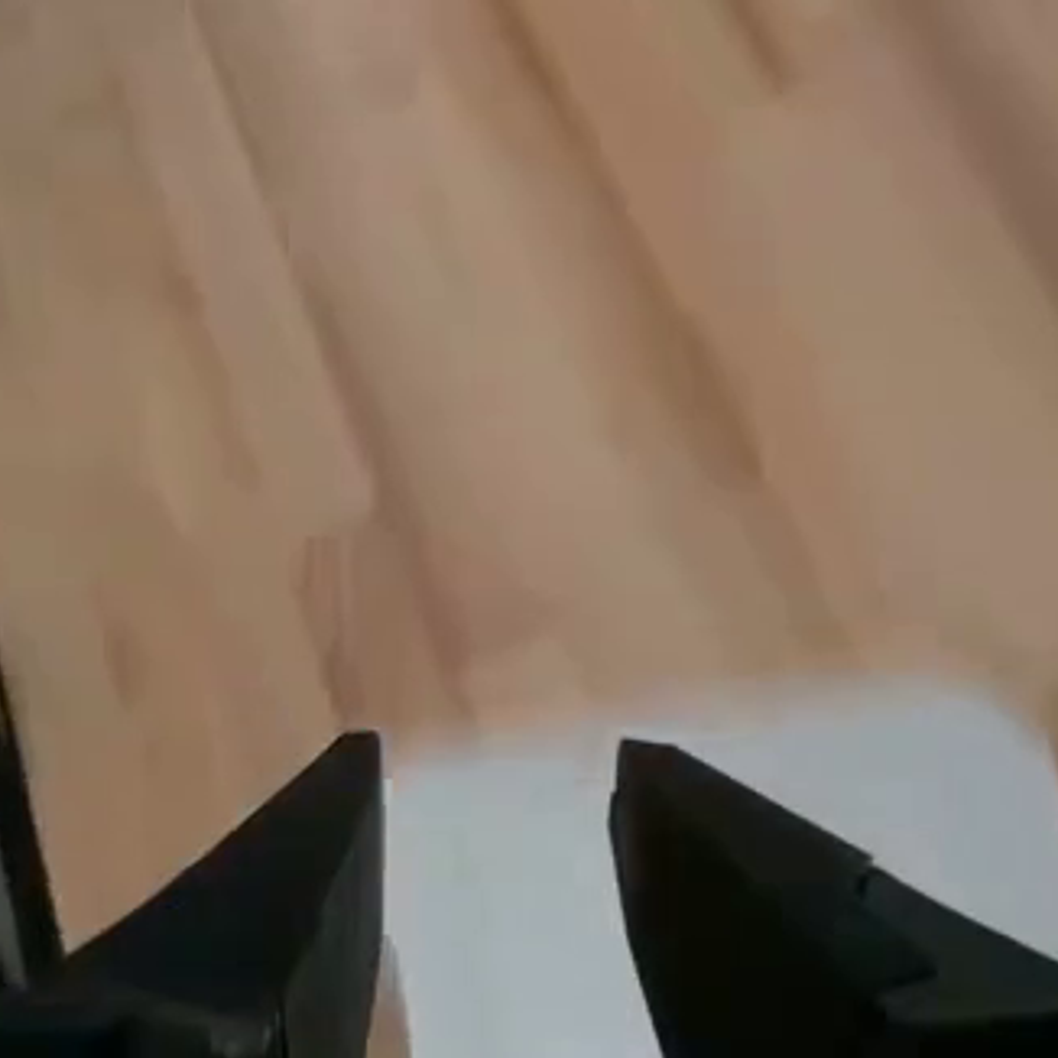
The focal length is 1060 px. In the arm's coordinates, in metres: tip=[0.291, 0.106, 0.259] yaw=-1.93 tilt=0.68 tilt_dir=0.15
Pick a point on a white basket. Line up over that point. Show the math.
White basket: at (511, 936)
Where the gripper would land: (734, 811)
Offset right in the image ≈ -0.075 m
Offset up in the image ≈ -0.042 m
Image right, in the arm's axes = (cos(yaw), sin(yaw)) = (cos(-1.93), sin(-1.93)) = (-0.352, -0.936)
Image up, in the arm's axes = (-sin(yaw), cos(yaw)) = (0.936, -0.352)
Move = offset right · image right + offset up · image up = -0.075 · (-0.352, -0.936) + (-0.042) · (0.936, -0.352) = (-0.013, 0.085) m
New position = tip + move = (0.291, 0.106) + (-0.013, 0.085) = (0.278, 0.191) m
Length of the move = √((-0.013)² + 0.085²) = 0.086 m
Lined up before moving (within 0.02 m)? 0.086 ≥ 0.02, so no
